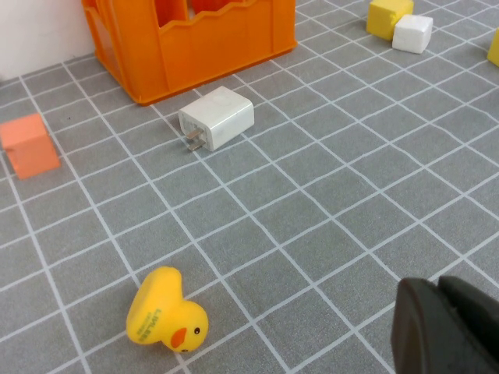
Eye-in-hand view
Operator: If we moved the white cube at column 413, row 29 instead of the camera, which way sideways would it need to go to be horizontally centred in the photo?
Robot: left
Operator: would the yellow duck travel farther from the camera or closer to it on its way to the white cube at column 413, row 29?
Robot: farther
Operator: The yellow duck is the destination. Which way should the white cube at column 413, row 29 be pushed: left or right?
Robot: left
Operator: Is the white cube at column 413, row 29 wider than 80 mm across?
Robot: no
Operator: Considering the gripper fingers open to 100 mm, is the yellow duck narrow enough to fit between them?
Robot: yes
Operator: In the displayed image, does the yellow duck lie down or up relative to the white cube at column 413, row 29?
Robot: down
